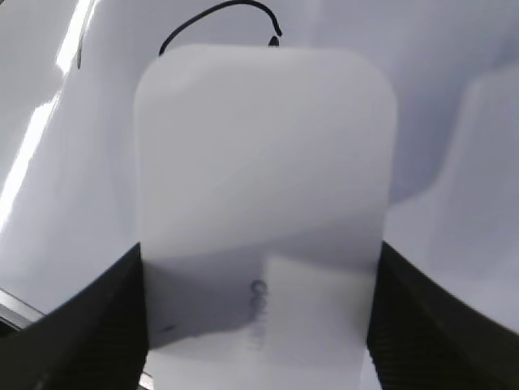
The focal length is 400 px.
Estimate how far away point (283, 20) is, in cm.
21.0
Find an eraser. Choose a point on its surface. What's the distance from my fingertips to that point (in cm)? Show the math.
Where the fingertips would meet: at (257, 263), depth ~ 12.1 cm
Eraser: at (263, 187), depth ~ 10.4 cm
Ahead = object depth - fingertip depth = 10.4 - 12.1 = -1.7 cm
Right of the fingertips ~ 0.2 cm
Down from the fingertips ~ -2.4 cm
Straight-line distance = sqrt(ahead**2 + right**2 + down**2) = sqrt((-1.7)**2 + 0.2**2 + (-2.4)**2) = 2.9 cm
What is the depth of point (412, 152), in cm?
21.6
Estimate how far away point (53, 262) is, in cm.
27.4
